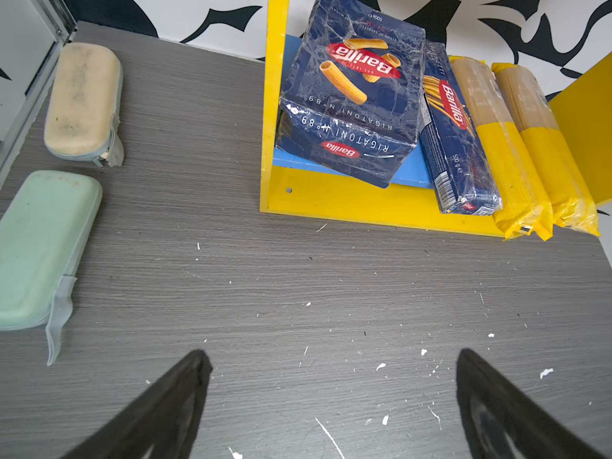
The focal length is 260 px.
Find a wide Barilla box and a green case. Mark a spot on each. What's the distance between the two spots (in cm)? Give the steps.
Wide Barilla box: pixel (351, 88), depth ≈ 27.0 cm
Green case: pixel (33, 236), depth ≈ 28.6 cm
Difference across the image ≈ 38.4 cm
Depth difference = 28.6 - 27.0 = 1.6 cm
Total distance = sqrt(difference across the image^2 + depth difference^2) = sqrt(38.4^2 + 1.6^2) = 38.4 cm
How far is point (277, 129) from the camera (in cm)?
26.7
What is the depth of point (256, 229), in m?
0.399
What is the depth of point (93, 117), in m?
0.350
